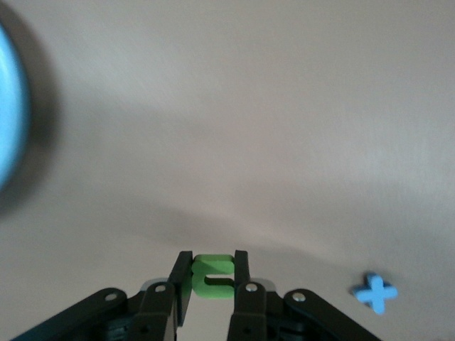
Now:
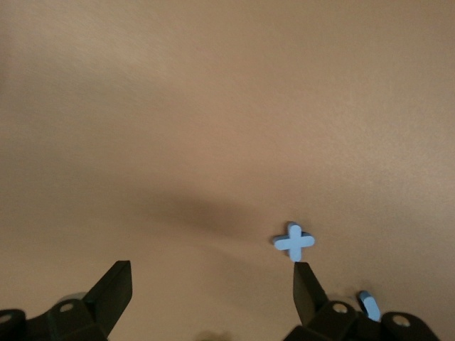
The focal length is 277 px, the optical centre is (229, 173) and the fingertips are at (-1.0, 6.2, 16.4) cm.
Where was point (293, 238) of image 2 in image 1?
[374, 288]
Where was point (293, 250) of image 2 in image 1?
[375, 301]
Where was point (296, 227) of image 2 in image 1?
[377, 278]
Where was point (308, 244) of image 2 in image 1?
[391, 295]
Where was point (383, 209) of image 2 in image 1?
out of view
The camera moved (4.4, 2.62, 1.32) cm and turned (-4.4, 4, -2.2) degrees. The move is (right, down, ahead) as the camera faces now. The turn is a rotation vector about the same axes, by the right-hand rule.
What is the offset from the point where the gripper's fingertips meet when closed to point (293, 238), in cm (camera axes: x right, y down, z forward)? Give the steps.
Match in image 1: (374, 288)
Lens distortion: small
With the camera's turn undone = (374, 288) rotated by (4.4, -4, 2.2) degrees = (343, 265)
Disparity in x = 343 - 293 = 50 px
Pixels from centre = 343 - 229 = 114 px
Depth = (focal length * move right - pixels from centre * move ahead) / disparity = (277 * 4.4 - 114 * 1.32) / 50 = (1218.8 - 150.48) / 50 = 1068.32 / 50 = 21.4 cm
Right of the camera = (x - centre x) * depth / focal length = (293 - 229) * 21.4 / 277 = 4.9 cm
Down from the camera = (y - centre y) * depth / focal length = (238 - 173) * 21.4 / 277 = 5.0 cm
From the fingertips = (right, down, depth) - fingertips = (4.9, 5.0, 21.4) - (-1.0, 6.2, 16.4) = (5.9, -1.2, 5.0) cm
Between the fingers? no
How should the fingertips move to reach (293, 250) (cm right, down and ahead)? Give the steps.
Match in image 1: (375, 301)
Lens distortion: small
With the camera's turn undone = (375, 301) rotated by (4.4, -4, 2.2) degrees = (343, 277)
Disparity in x = 343 - 293 = 50 px
Pixels from centre = 343 - 229 = 114 px
Depth = (focal length * move right - pixels from centre * move ahead) / disparity = (277 * 4.4 - 114 * 1.32) / 50 = (1218.8 - 150.48) / 50 = 1068.32 / 50 = 21.4 cm
Right of the camera = (x - centre x) * depth / focal length = (293 - 229) * 21.4 / 277 = 4.9 cm
Down from the camera = (y - centre y) * depth / focal length = (250 - 173) * 21.4 / 277 = 5.9 cm
From the fingertips = (right, down, depth) - fingertips = (4.9, 5.9, 21.4) - (-1.0, 6.2, 16.4) = (5.9, -0.3, 5.0) cm
Between the fingers? no
